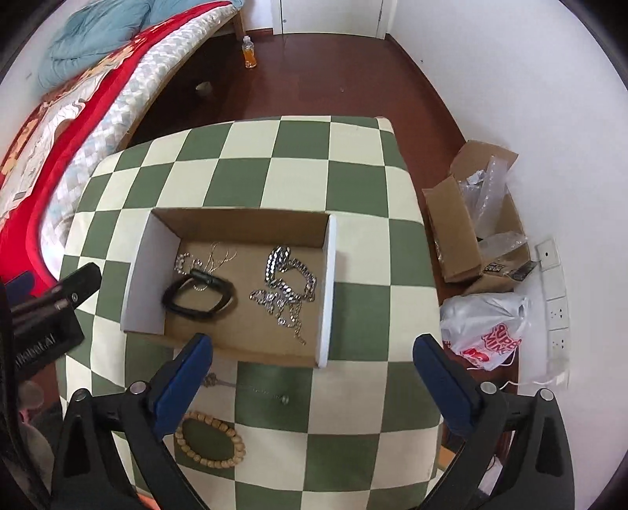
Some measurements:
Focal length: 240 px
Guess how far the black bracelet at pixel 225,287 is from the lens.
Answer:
0.223 m.
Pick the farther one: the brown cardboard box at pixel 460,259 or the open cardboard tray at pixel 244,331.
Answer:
The brown cardboard box.
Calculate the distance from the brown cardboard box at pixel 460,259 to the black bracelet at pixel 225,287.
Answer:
0.616 m.
